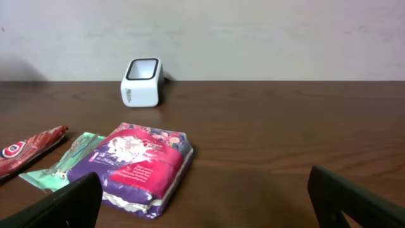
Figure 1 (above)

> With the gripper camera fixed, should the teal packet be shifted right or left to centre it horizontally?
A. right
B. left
A. right
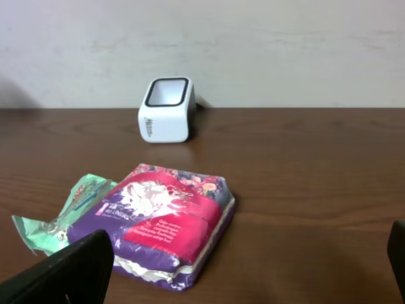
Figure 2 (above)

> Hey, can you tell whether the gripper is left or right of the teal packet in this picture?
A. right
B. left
A. right
